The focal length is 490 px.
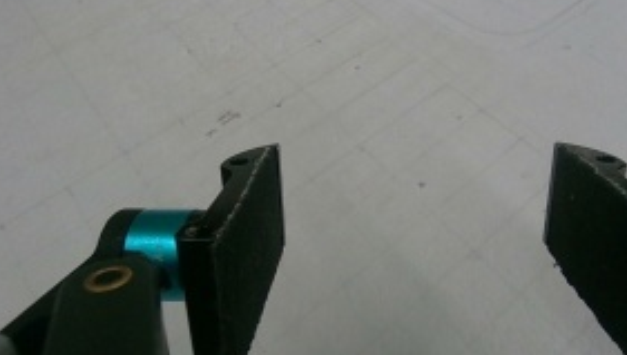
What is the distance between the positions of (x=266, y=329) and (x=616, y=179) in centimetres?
10.9

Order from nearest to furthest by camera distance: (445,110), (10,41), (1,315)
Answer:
(1,315) < (445,110) < (10,41)

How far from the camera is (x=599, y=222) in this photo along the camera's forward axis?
3.15 inches

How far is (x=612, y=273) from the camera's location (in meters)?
0.076

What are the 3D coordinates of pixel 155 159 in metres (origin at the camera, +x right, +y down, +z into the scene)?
(-0.060, -0.007, 0.194)

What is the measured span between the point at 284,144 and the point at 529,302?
0.341ft

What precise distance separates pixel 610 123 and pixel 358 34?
11.3 centimetres

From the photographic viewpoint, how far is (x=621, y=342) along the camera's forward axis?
0.247 feet

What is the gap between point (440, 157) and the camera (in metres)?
0.177

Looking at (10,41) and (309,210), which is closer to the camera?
(309,210)

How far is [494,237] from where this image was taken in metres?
0.157

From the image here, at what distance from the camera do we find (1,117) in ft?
0.715

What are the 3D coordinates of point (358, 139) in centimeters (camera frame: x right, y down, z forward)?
(1.8, -1.5, 18.7)

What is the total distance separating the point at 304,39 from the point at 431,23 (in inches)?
2.34

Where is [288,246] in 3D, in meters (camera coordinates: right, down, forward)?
(-0.008, 0.023, 0.166)

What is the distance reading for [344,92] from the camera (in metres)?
0.201

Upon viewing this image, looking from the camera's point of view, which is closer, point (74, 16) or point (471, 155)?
point (471, 155)

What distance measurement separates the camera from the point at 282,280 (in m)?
0.159

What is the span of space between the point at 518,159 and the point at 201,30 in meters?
0.156

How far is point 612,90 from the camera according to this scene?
184 mm

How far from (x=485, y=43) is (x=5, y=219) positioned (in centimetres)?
20.2

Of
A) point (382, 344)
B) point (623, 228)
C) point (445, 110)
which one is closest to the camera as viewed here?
point (623, 228)
